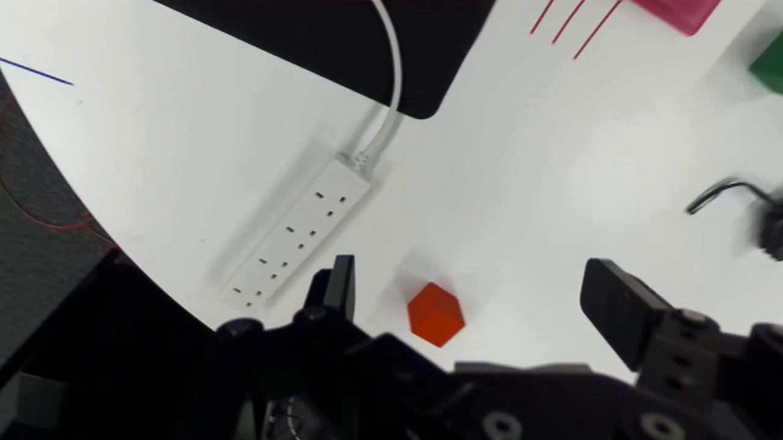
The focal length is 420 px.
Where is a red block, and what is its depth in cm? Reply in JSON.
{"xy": [435, 315], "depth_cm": 50.1}
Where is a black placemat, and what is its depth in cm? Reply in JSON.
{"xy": [318, 37], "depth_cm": 38.7}
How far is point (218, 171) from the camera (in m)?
0.45
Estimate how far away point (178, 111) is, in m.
0.41
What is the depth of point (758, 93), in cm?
43.9
